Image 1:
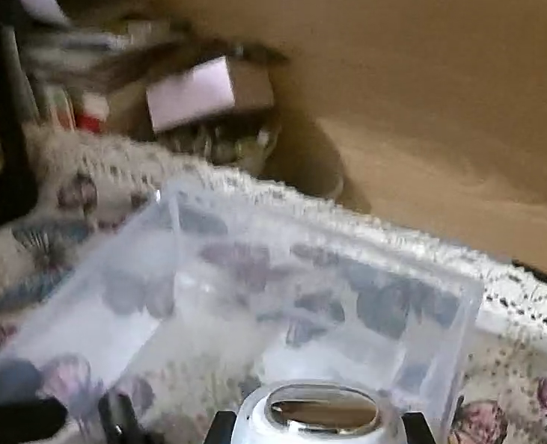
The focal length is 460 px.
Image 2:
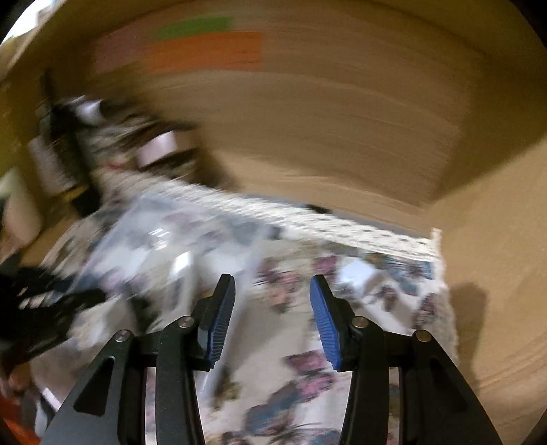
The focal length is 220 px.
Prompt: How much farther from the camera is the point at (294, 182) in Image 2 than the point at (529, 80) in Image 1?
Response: 9.8 centimeters

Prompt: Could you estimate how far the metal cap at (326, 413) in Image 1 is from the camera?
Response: around 10.1 centimeters

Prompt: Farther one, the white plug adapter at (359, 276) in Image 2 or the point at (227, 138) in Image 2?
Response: the point at (227, 138) in Image 2

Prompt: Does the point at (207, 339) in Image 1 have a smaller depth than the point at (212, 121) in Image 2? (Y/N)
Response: Y

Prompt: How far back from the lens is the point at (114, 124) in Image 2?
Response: around 27.8 centimeters

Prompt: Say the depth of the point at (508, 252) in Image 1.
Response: around 34.5 centimeters

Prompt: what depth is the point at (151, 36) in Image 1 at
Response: around 32.0 centimeters

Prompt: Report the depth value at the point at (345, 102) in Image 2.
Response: around 26.3 centimeters

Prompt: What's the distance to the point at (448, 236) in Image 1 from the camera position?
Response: around 36.6 centimeters

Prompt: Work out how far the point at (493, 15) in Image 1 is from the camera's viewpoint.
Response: around 26.7 centimeters

